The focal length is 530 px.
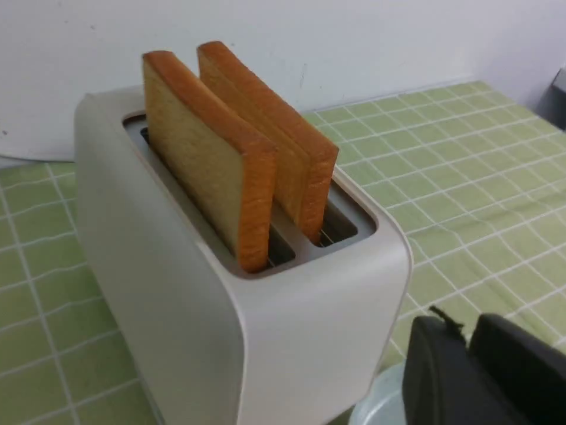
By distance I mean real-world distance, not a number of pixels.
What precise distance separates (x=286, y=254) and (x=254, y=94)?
0.318ft

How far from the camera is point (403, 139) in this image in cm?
72.8

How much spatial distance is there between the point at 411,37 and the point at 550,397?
0.72 metres

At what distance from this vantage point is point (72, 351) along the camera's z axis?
0.40m

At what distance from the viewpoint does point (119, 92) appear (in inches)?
14.92

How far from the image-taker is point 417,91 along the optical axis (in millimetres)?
837

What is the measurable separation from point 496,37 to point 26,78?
684 millimetres

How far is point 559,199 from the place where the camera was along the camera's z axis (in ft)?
2.23

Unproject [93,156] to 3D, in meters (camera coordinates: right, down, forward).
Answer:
(-0.132, -0.039, 0.364)

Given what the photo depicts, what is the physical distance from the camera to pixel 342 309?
27.9 cm

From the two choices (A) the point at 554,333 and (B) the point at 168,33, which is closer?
(A) the point at 554,333

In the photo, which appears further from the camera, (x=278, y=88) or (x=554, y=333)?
(x=278, y=88)

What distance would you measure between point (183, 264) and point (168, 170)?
0.225 feet

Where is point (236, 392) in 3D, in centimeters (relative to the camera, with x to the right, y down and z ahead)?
(-2.4, 9.4, 27.5)

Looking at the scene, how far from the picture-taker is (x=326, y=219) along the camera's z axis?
0.32 metres

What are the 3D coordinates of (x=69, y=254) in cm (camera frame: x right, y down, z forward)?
(-19.1, 3.8, 46.7)

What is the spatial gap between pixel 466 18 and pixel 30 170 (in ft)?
2.04

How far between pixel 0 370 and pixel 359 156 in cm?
46.5

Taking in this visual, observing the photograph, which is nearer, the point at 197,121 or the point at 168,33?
the point at 197,121

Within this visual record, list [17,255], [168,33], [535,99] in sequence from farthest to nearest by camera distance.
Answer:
1. [535,99]
2. [168,33]
3. [17,255]

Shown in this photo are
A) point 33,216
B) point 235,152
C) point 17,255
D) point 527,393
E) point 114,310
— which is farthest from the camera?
point 33,216

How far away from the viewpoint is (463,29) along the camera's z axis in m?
0.80

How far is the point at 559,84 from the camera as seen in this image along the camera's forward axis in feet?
3.32
